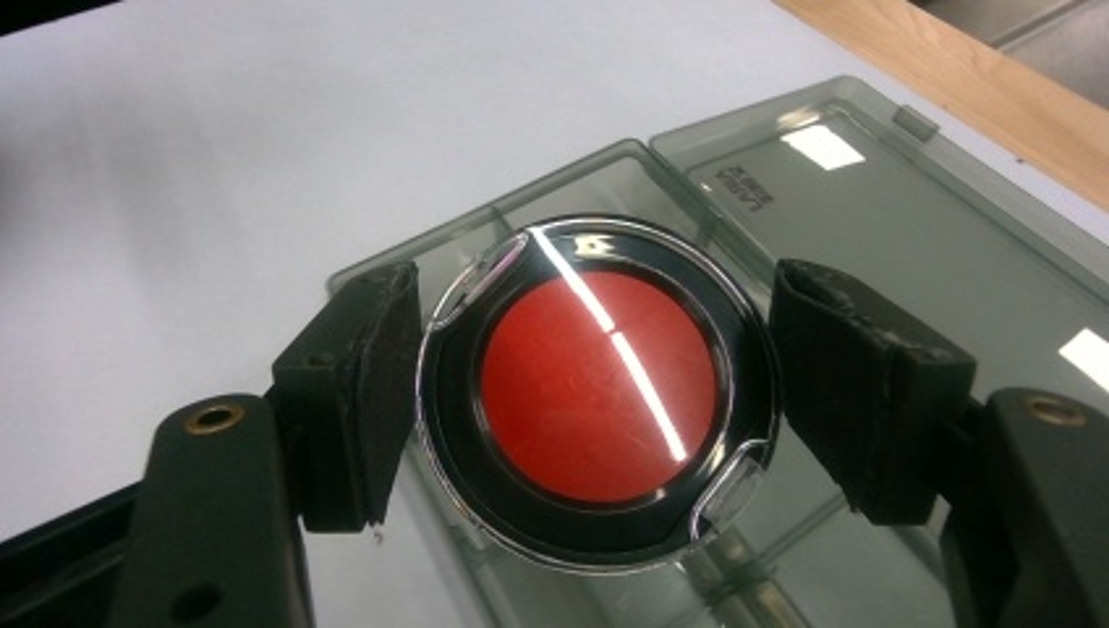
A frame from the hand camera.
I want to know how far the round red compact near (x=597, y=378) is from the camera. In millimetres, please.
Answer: 84 mm from the camera.
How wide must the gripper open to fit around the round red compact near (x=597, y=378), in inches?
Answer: Around 2.1 in, I'd say.
